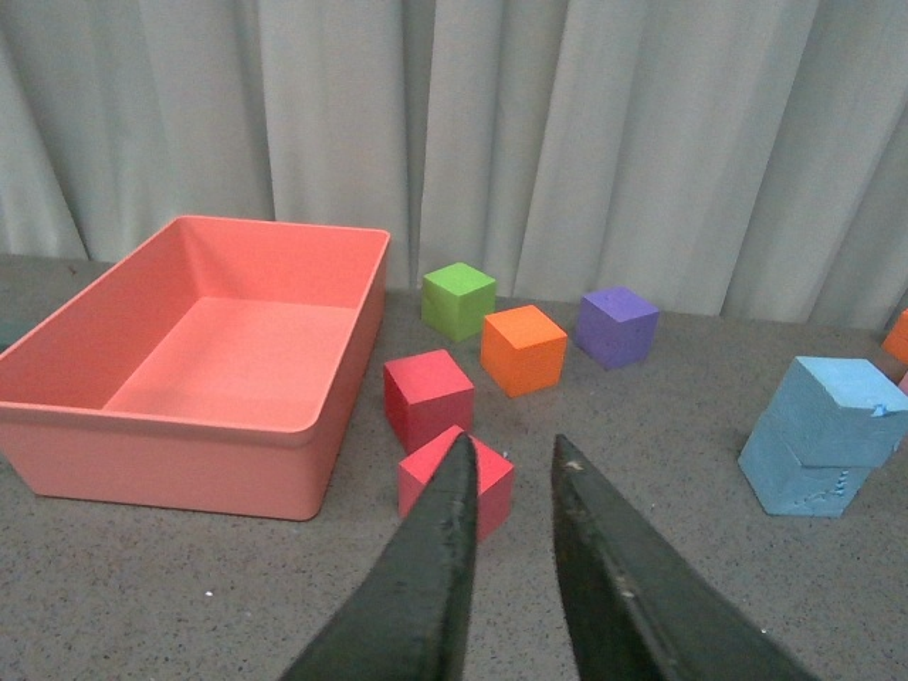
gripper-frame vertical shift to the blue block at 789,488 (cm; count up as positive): -24
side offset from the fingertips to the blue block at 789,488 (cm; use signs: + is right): 25
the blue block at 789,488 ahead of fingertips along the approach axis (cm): 24
